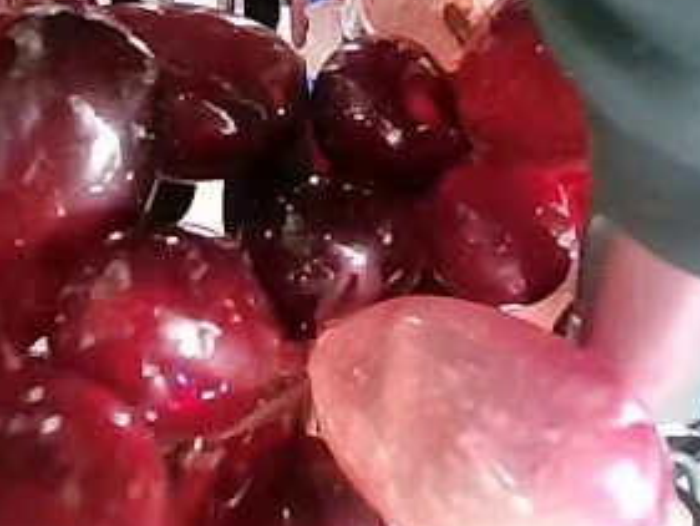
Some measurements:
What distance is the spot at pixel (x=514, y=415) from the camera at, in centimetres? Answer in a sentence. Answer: Along the camera's viewing axis, the spot at pixel (x=514, y=415) is 7.8 cm out.
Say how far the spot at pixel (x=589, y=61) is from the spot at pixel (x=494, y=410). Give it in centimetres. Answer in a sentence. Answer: The distance of the spot at pixel (x=589, y=61) from the spot at pixel (x=494, y=410) is about 3.5 cm.
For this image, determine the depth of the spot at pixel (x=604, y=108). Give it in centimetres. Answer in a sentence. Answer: The spot at pixel (x=604, y=108) is at a depth of 6.7 cm.
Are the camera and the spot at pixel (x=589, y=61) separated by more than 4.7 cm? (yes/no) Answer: yes
